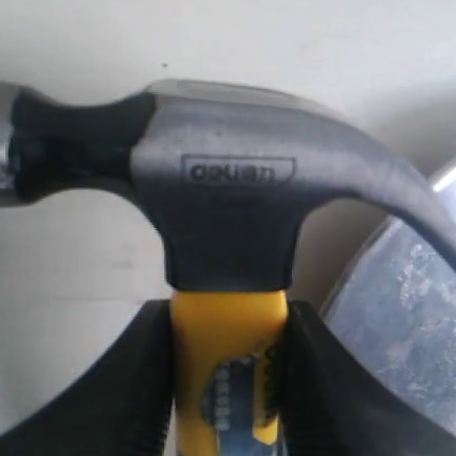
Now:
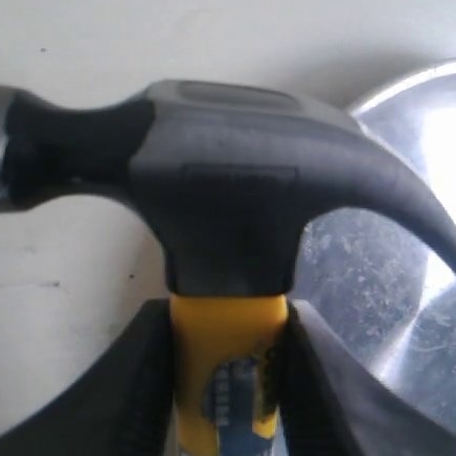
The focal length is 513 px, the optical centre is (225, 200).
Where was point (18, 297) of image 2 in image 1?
[108, 313]
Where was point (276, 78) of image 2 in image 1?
[393, 109]
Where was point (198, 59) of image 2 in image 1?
[316, 83]
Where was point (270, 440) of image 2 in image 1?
moved
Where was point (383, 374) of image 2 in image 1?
out of view
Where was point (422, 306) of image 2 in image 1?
out of view
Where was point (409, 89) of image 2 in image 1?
out of view
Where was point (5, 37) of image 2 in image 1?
[130, 48]
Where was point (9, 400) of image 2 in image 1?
hidden
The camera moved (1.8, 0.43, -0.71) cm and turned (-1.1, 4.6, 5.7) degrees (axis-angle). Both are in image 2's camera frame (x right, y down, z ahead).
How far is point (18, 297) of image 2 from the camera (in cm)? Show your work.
Match in image 1: (108, 313)
Lens distortion: small
Corrected for the turn = (108, 313) rotated by (1.1, -4.6, -5.7) degrees = (76, 318)
Disparity in x = 76 − 18 = 58 px
Pixels from centre = 76 − 225 = -149 px
Depth = (focal length × move right − pixels from centre × move ahead) / disparity = (513 × 1.8 − (-149) × (-0.71)) / 58 = (923.4 − 105.79) / 58 = 817.61 / 58 = 14.1 cm
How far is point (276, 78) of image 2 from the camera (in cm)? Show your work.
Match in image 1: (393, 109)
Lens distortion: small
Corrected for the turn = (393, 109) rotated by (1.1, -4.6, -5.7) degrees = (339, 87)
Disparity in x = 339 − 276 = 63 px
Pixels from centre = 339 − 225 = 114 px
Depth = (focal length × move right − pixels from centre × move ahead) / disparity = (513 × 1.8 − 114 × (-0.71)) / 63 = (923.4 − (-80.94)) / 63 = 1004.34 / 63 = 15.9 cm
